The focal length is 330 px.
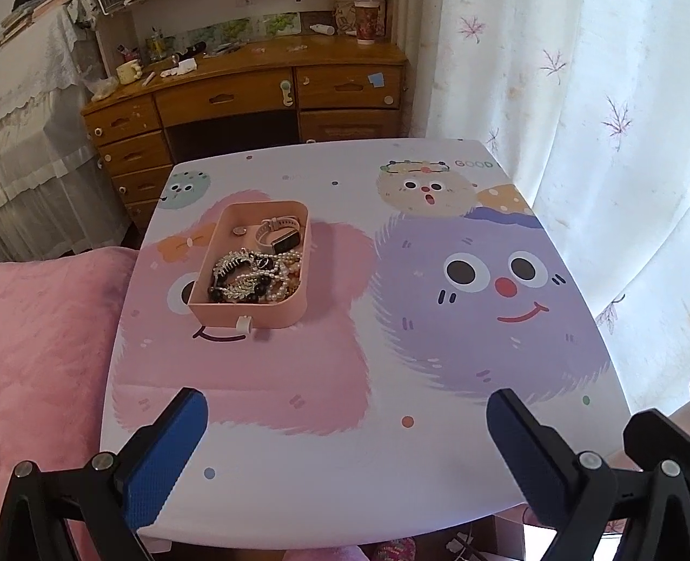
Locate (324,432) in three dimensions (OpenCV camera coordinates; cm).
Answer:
(-2.1, 15.6, 31.6)

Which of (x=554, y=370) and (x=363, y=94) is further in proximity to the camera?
(x=363, y=94)

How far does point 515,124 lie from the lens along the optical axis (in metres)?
0.504

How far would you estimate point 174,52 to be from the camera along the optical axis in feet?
3.855

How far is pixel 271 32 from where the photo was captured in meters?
1.190

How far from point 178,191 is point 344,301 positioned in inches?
16.06

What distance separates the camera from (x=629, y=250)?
29.8cm

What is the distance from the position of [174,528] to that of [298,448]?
0.171 metres

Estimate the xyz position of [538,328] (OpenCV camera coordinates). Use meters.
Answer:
(0.253, 0.061, 0.380)

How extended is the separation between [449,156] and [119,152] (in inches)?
48.37

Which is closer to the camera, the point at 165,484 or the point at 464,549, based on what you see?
the point at 165,484

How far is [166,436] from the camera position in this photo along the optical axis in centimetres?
7.6

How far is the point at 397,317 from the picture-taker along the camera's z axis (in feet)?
1.301

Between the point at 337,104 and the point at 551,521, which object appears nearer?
the point at 551,521

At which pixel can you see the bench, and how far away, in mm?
(465, 468), 286 mm

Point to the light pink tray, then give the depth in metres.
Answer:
(270,317), 0.372 metres

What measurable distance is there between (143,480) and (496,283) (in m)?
0.450

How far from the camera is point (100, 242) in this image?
1253 millimetres

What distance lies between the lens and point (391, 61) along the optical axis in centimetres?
87.6
